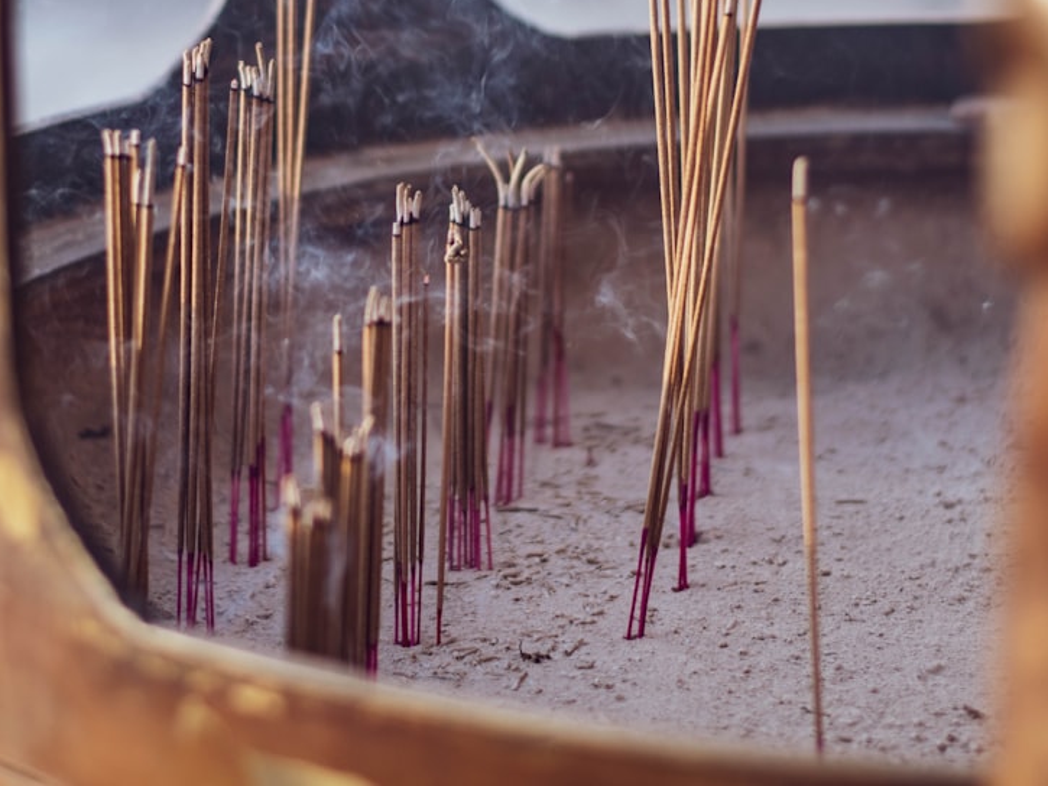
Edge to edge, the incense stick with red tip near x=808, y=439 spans 0.4 centimeters.
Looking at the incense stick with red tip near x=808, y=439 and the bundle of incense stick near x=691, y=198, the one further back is the bundle of incense stick.
